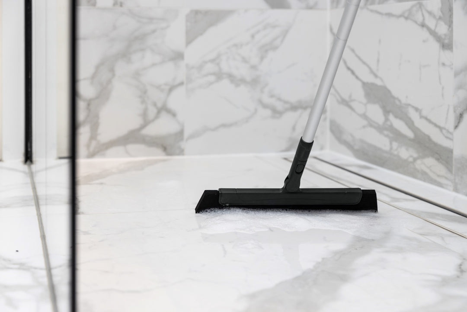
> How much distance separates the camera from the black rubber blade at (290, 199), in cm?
172.9
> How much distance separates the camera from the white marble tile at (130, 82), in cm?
237.5
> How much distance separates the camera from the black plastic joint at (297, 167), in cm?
173.9
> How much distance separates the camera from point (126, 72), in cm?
236.9
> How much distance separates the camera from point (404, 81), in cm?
210.8
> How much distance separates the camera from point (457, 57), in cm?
189.1
